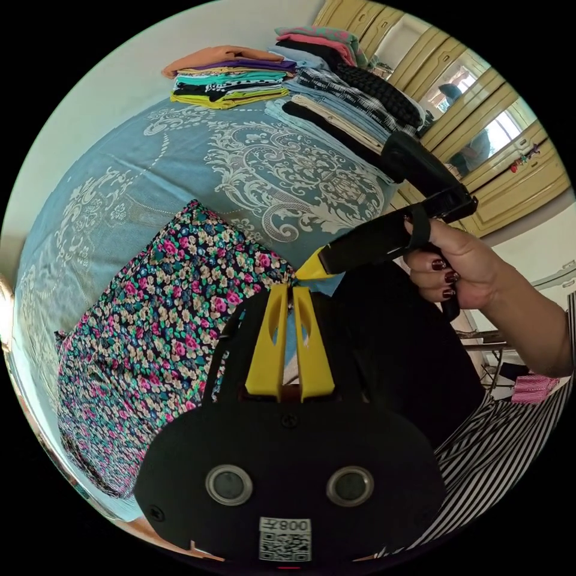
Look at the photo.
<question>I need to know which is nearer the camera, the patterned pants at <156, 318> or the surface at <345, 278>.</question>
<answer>the patterned pants at <156, 318></answer>
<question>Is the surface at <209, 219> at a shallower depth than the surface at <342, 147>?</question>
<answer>yes</answer>
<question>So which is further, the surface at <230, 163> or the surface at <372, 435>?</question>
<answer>the surface at <230, 163></answer>
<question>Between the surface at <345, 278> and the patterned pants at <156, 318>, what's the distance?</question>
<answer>about 27.8 centimeters</answer>
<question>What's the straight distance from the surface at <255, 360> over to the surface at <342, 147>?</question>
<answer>about 47.1 centimeters</answer>
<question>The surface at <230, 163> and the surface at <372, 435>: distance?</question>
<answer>about 38.8 centimeters</answer>
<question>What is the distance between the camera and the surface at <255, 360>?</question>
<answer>about 7.2 centimeters</answer>
